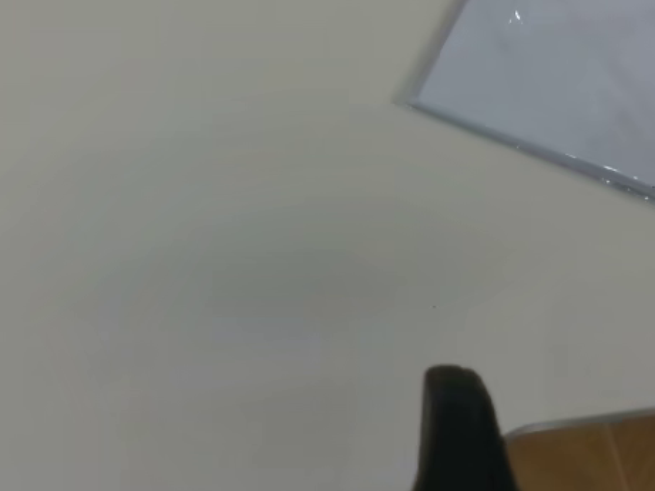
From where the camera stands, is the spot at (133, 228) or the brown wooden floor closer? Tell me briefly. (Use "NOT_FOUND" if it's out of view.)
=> Going with the spot at (133, 228).
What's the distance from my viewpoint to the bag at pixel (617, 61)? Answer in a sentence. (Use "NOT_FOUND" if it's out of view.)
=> The camera is 556 millimeters from the bag at pixel (617, 61).
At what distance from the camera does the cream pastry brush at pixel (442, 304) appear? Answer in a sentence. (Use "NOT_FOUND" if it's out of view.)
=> NOT_FOUND
